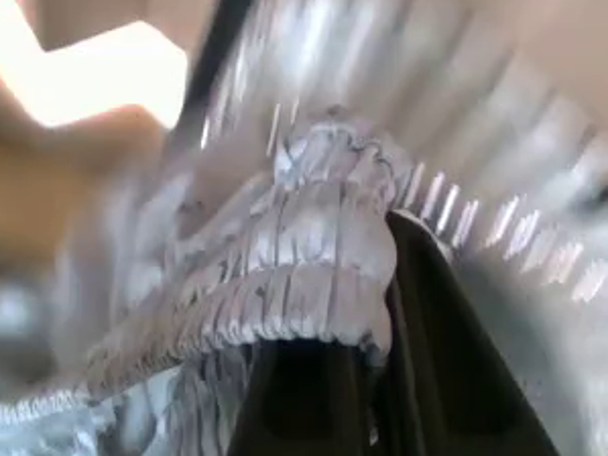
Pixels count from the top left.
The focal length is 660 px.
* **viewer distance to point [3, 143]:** 29 inches.
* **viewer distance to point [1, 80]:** 30 inches.
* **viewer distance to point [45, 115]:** 30 inches.
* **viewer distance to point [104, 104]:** 31 inches.
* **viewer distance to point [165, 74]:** 32 inches.
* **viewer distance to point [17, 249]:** 28 inches.
